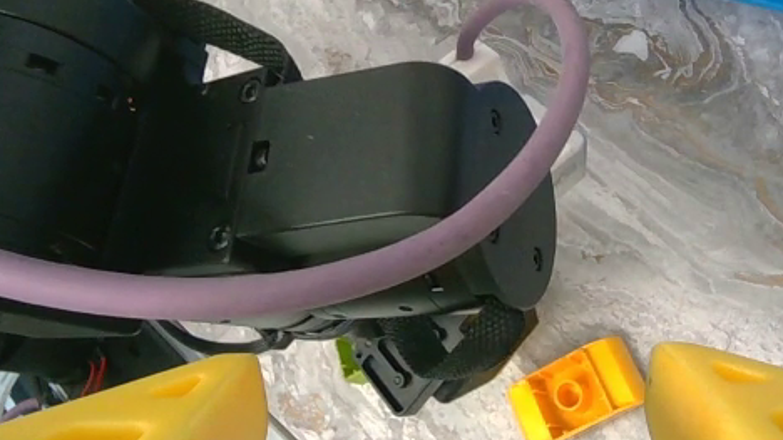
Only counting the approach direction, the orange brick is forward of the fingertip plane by 14.6 centimetres.
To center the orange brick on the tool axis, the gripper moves 5.9 centimetres to the right and 15.9 centimetres down.
